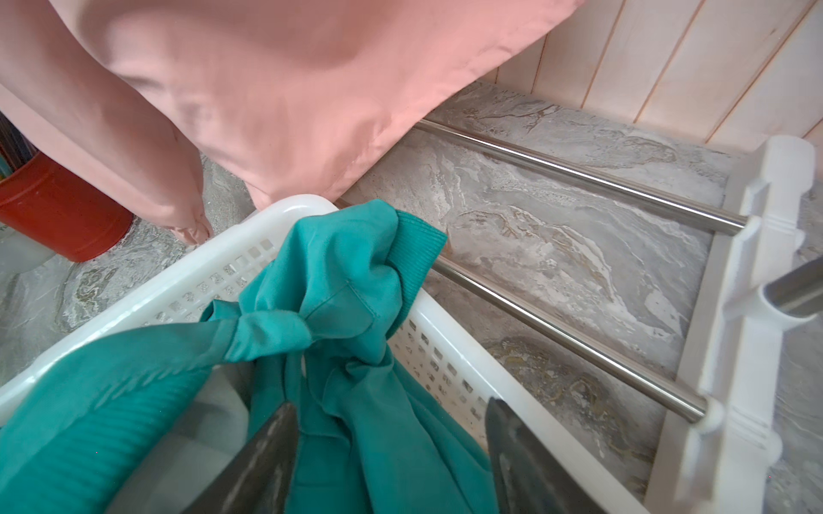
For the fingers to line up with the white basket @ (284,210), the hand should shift 8cm to the left.
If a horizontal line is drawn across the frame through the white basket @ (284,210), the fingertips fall below it.
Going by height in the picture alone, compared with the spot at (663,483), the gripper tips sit higher.
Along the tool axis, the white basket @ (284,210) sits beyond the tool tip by 14cm.
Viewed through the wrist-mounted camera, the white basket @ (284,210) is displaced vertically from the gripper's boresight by 2cm up.
